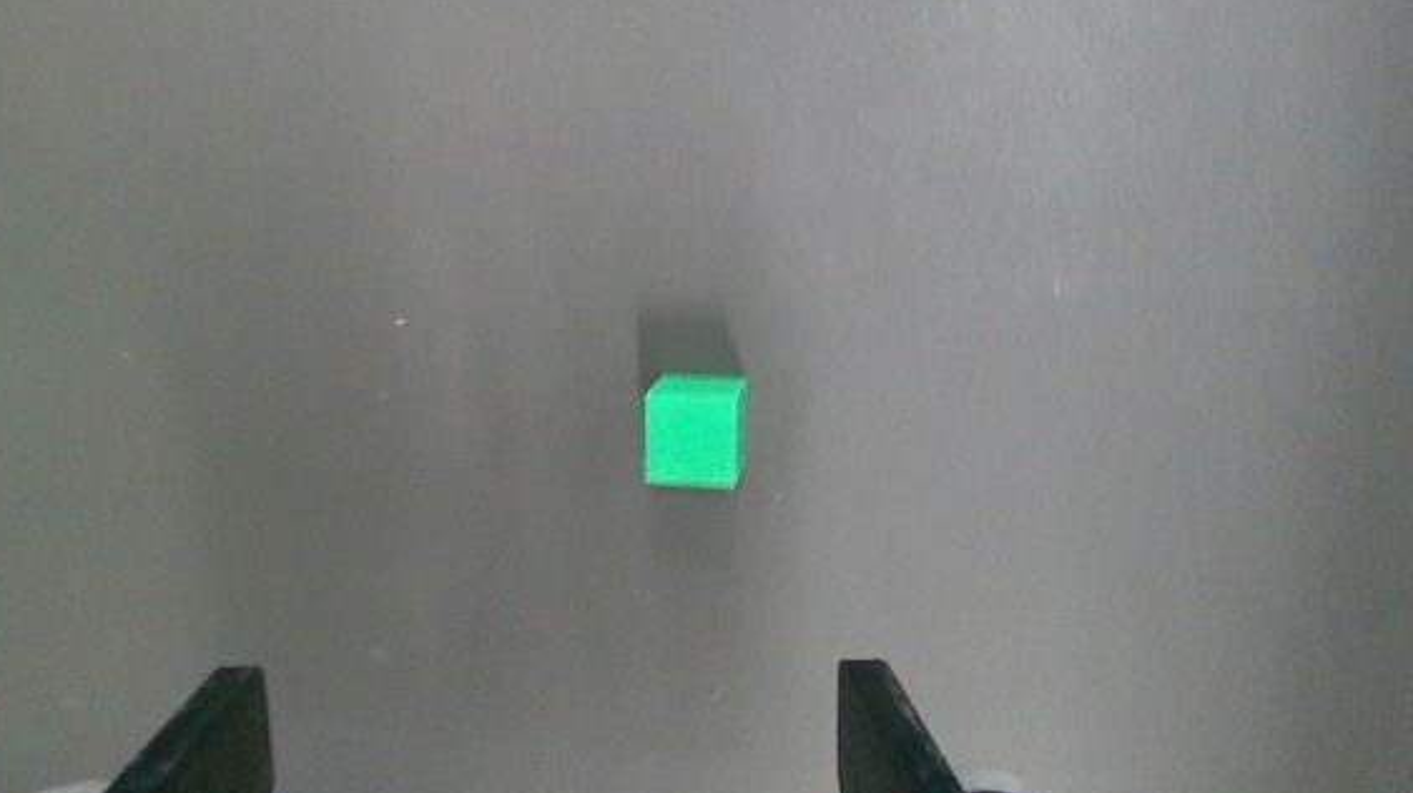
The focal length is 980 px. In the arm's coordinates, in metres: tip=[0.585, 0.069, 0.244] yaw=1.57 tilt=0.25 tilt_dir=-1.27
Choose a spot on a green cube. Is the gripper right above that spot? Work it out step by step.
Green cube: pixel (696, 412)
Where the gripper would land: (725, 431)
Offset right in the picture ≈ -0.011 m
Offset up in the picture ≈ 0.007 m
Picture right, in the arm's axes = (cos(yaw), sin(yaw)) = (cos(1.57), sin(1.57)) = (0.001, 1.000)
Picture up, in the arm's axes = (-sin(yaw), cos(yaw)) = (-1.000, 0.001)
Move = offset right · picture right + offset up · picture up = -0.011 · (0.001, 1.000) + 0.007 · (-1.000, 0.001) = (-0.007, -0.011) m
Goal = tip + move = (0.585, 0.069) + (-0.007, -0.011) = (0.578, 0.058) m
Length of the move = √((-0.007)² + (-0.011)²) = 0.013 m
Lined up (within 0.02 m)? 0.013 < 0.02, so yes
